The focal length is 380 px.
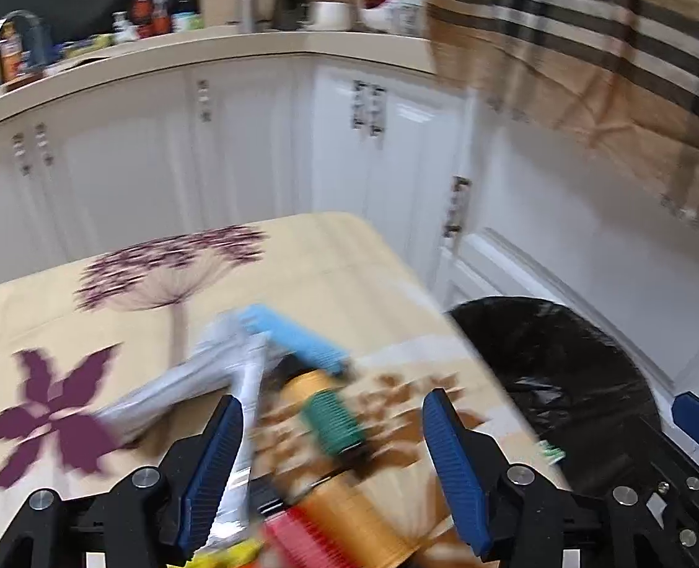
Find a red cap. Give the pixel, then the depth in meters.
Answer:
(316,552), 0.120 meters

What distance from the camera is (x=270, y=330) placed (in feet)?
0.745

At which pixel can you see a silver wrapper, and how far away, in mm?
[178, 394], 171 mm

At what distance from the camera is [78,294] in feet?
0.845

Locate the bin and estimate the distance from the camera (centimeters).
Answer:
(574, 350), 38.7 centimeters

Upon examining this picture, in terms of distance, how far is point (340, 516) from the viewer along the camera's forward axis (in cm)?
13.4

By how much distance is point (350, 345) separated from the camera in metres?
0.234

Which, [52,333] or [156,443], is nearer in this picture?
[156,443]

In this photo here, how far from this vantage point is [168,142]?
0.882 metres

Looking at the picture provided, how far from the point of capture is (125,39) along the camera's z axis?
40.33 inches

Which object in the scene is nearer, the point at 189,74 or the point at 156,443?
the point at 156,443

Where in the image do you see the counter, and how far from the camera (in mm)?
(140, 59), 695 mm

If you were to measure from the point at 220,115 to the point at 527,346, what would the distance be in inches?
35.94

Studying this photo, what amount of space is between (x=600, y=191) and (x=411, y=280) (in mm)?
323

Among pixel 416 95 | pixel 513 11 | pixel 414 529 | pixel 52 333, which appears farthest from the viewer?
pixel 416 95

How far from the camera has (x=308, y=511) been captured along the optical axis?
13.7cm

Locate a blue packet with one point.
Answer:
(292, 341)

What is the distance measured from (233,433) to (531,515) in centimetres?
8.1

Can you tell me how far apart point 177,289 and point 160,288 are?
0.62 inches

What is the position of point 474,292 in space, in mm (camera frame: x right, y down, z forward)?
(231, 14, 678)

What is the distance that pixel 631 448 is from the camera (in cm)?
26.8

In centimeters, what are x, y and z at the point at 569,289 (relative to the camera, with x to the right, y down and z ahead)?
(32.3, 0.3, 49.1)

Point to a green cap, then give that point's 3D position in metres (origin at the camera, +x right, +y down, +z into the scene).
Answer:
(329, 418), at (-0.009, 0.062, 0.169)
